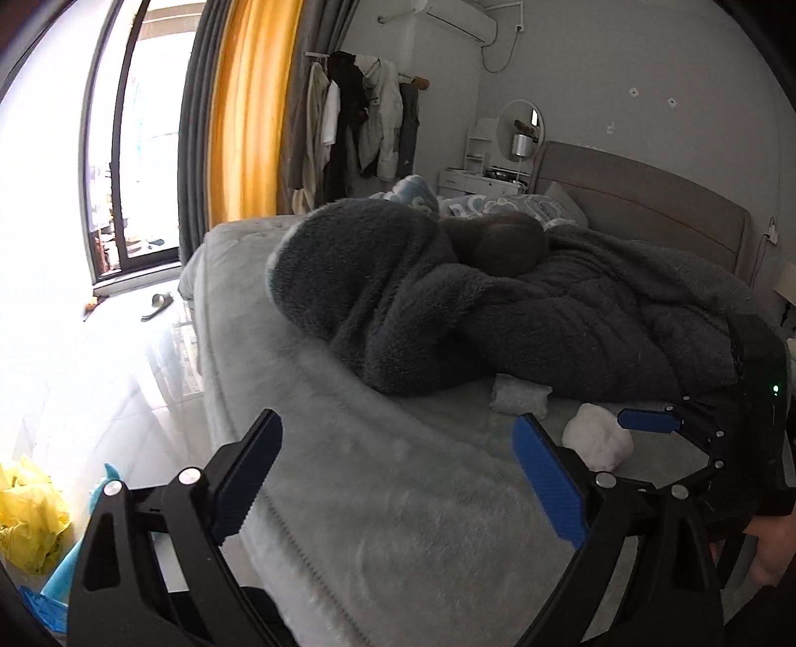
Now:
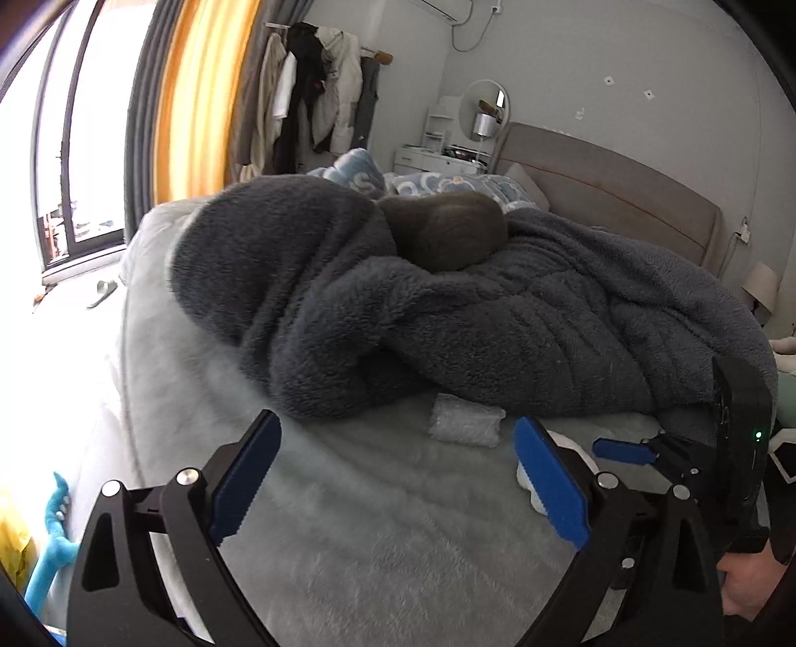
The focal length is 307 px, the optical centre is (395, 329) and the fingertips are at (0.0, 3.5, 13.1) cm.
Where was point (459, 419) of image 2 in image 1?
[515, 392]
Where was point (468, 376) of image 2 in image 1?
[522, 355]
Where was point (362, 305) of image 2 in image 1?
[443, 296]
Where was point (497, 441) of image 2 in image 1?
[546, 413]
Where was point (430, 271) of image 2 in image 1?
[490, 275]
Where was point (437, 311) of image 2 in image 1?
[497, 303]
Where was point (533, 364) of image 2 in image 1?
[573, 349]
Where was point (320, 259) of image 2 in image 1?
[404, 265]
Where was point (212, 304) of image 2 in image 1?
[313, 299]
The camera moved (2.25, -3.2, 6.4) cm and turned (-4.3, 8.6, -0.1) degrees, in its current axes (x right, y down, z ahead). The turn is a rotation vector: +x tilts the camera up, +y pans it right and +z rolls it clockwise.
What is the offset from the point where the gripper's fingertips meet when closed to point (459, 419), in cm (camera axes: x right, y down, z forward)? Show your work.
Same point in image 1: (515, 392)
Lens distortion: small
With the camera's turn undone = (515, 392) rotated by (4.3, -8.6, 0.1) degrees = (463, 366)
Parallax in y = 366 - 419 = -53 px
Pixels from centre = 366 - 329 = 37 px
Depth = (focal length × move down - pixels from centre × move ahead) / parallax = (307 × (-3.2) - 37 × 6.4) / (-53) = (-982.4 - 236.8) / (-53) = -1219.2 / (-53) = 23.0 cm
Right of the camera ≈ 5.1 cm
Down from the camera ≈ 7.0 cm
From the fingertips = (right, down, depth) - fingertips = (5.1, 7.0, 23.0) - (0.0, 3.5, 13.1) = (5.1, 3.5, 9.9) cm
Between the fingers? no
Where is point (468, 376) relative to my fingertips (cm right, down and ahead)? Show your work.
Same point in image 1: (522, 355)
Lens distortion: small
With the camera's turn undone = (522, 355) rotated by (4.3, -8.6, 0.1) degrees = (470, 331)
Parallax in y = 331 - 376 = -45 px
Pixels from centre = 331 - 329 = 2 px
Depth = (focal length × move down - pixels from centre × move ahead) / parallax = (307 × (-3.2) - 2 × 6.4) / (-45) = (-982.4 - 12.8) / (-45) = -995.2 / (-45) = 22.1 cm
Right of the camera ≈ 5.5 cm
Down from the camera ≈ 3.5 cm
From the fingertips = (right, down, depth) - fingertips = (5.5, 3.5, 22.1) - (0.0, 3.5, 13.1) = (5.5, 0.0, 9.0) cm
Between the fingers? no
